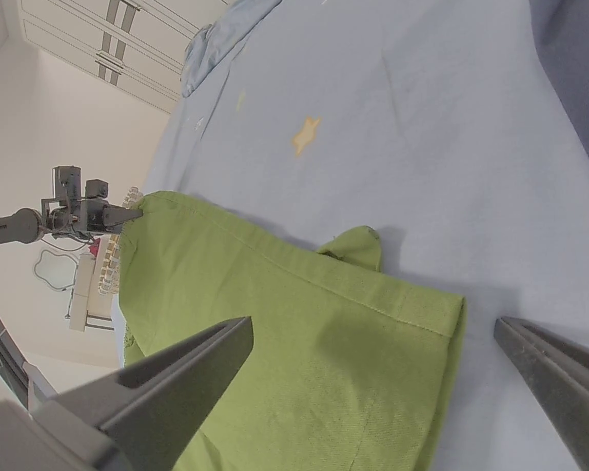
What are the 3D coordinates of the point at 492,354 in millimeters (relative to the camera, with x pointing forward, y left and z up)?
(70, -63, -43)

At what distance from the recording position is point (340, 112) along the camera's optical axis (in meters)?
0.168

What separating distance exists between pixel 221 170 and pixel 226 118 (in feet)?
0.385

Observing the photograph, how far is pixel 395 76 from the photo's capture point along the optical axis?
135 mm

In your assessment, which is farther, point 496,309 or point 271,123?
point 271,123

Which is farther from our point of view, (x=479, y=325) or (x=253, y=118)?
(x=253, y=118)

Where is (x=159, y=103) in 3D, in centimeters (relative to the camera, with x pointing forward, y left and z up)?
(206.9, 120.1, 105.4)

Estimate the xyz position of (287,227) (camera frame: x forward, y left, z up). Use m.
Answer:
(0.180, 0.005, 0.005)

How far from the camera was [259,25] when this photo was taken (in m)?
0.503

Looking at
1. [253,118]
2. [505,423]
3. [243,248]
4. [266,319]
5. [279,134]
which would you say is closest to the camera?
[505,423]

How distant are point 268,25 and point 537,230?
1.836 ft

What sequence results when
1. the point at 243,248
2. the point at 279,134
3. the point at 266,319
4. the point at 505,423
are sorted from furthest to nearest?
1. the point at 279,134
2. the point at 243,248
3. the point at 266,319
4. the point at 505,423

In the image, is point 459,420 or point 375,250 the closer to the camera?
point 459,420

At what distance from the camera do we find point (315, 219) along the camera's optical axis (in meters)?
0.159

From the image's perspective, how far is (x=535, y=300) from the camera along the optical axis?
0.205 feet

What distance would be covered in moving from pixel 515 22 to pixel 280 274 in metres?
0.187

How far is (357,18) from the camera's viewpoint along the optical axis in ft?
0.623

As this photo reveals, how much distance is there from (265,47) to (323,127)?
31.0 centimetres

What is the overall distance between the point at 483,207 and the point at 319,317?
0.084 m

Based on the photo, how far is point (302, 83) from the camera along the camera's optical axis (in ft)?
0.744

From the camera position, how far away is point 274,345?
13.8cm

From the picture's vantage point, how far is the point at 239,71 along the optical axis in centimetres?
43.9

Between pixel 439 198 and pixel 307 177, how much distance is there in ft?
0.318
